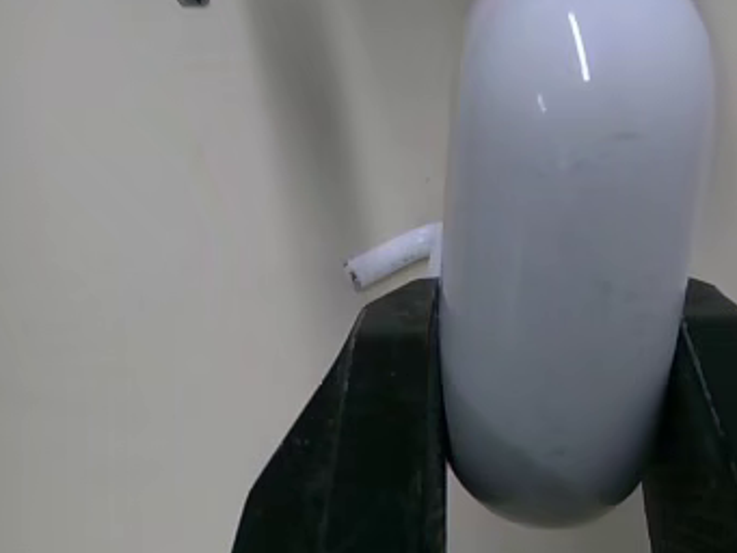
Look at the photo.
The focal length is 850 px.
Q1. Out of the spot at (243, 191) and the spot at (681, 489), which is closer in? Reply in plain English.
A1. Of the spot at (243, 191) and the spot at (681, 489), the camera is closer to the spot at (681, 489).

Q2. How far away does the spot at (690, 126) sit from the point where this was shot? Reply in plain English.
A2. The spot at (690, 126) lies at roughly 0.065 metres from the camera.

Q3. Which is closer to where the photo was taken from, the spot at (195, 113) or the spot at (638, 93)? Reply in plain English.
A3. Between the spot at (195, 113) and the spot at (638, 93), the lens is nearest to the spot at (638, 93).

Q4. What's the depth of the spot at (534, 430) in this frame? Reply in plain English.
A4. Measured from the camera, the spot at (534, 430) is 0.071 metres away.

